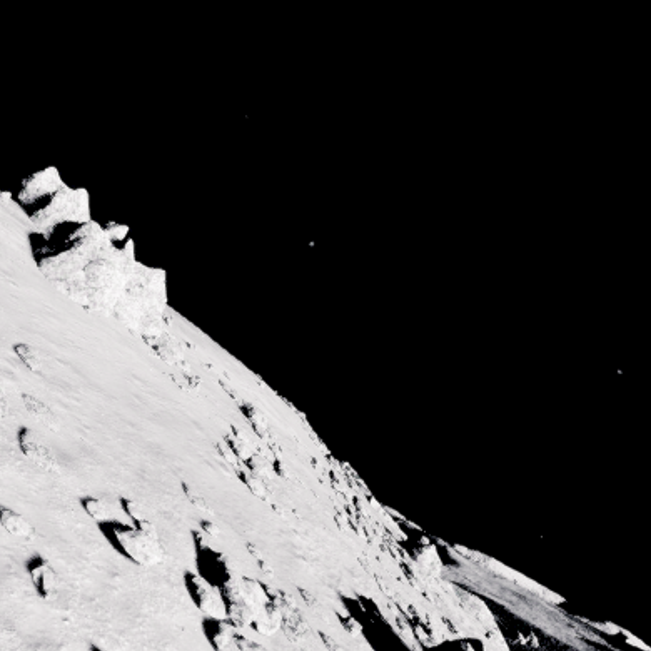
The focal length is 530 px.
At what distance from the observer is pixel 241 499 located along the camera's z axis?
17409mm

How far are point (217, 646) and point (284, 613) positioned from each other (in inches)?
138

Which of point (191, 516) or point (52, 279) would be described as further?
point (52, 279)

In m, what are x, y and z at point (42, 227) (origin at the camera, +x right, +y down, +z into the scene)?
(-13.51, -4.61, 23.72)

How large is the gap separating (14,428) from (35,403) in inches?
49.2

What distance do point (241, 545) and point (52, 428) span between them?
636 centimetres

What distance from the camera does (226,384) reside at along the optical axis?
28255 mm

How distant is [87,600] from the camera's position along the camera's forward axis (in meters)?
8.12

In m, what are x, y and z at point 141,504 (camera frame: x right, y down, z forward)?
(-4.36, 4.22, 11.89)

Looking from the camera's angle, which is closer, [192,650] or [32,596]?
[32,596]

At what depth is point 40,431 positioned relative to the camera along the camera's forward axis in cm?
1085

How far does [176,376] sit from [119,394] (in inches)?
253

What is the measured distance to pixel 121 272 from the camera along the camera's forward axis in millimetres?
20936

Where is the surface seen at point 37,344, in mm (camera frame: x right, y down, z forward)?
(-8193, 566, 14059)

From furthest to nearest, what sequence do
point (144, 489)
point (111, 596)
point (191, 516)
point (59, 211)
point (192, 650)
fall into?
point (59, 211)
point (191, 516)
point (144, 489)
point (192, 650)
point (111, 596)

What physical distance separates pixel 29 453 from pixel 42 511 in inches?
55.3

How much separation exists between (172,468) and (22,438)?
18.2 ft

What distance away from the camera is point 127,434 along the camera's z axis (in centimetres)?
1422

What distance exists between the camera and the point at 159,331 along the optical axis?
23.8 m

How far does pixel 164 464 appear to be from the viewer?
48.0 feet

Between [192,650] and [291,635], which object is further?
[291,635]

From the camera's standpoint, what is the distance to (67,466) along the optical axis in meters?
10.7

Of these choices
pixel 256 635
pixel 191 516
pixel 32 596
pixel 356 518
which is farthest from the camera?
pixel 356 518
